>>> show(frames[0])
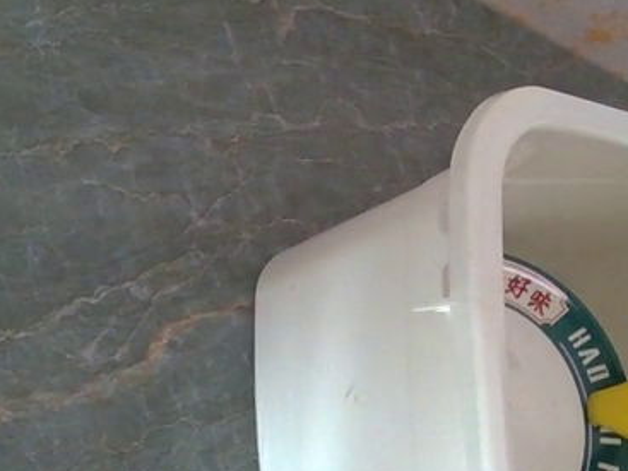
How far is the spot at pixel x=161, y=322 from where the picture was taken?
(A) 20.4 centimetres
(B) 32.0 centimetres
(B) 32.0 centimetres
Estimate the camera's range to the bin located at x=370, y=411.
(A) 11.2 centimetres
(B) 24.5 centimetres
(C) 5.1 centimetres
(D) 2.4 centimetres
(B) 24.5 centimetres
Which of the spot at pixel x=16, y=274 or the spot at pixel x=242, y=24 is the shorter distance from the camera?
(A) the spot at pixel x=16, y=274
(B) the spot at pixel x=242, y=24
(A) the spot at pixel x=16, y=274
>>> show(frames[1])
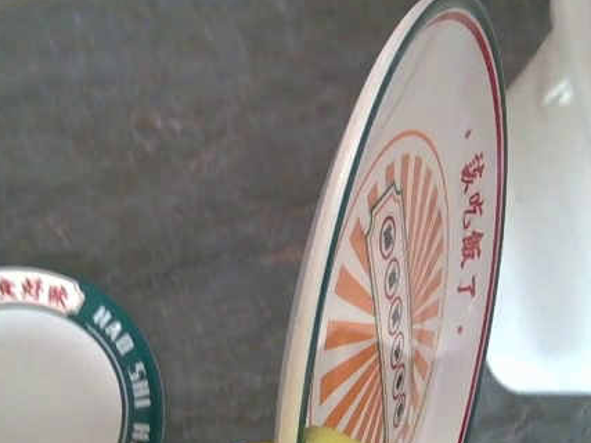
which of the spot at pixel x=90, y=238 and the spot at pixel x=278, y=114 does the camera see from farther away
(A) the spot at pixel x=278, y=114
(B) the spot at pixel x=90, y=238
(A) the spot at pixel x=278, y=114
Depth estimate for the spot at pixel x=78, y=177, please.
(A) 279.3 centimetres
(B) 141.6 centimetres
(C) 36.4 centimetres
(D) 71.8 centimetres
(C) 36.4 centimetres
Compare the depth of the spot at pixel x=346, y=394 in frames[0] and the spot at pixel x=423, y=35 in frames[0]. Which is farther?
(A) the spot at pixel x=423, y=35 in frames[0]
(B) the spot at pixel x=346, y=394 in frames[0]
(A) the spot at pixel x=423, y=35 in frames[0]
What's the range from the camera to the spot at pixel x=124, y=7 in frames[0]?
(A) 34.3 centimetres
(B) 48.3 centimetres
(A) 34.3 centimetres
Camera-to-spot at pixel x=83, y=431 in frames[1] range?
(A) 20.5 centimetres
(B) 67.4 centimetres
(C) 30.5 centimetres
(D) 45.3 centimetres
(C) 30.5 centimetres
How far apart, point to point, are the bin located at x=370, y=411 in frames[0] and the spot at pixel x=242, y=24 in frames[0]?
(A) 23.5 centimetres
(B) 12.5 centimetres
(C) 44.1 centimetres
(A) 23.5 centimetres
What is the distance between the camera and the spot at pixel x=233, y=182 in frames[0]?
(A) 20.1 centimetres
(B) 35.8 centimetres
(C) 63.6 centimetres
(B) 35.8 centimetres
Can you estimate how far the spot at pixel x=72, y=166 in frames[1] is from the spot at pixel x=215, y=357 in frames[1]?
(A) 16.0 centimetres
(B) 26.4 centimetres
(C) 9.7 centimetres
(A) 16.0 centimetres
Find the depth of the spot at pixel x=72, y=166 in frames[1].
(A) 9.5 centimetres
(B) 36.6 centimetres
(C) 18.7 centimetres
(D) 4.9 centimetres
(B) 36.6 centimetres
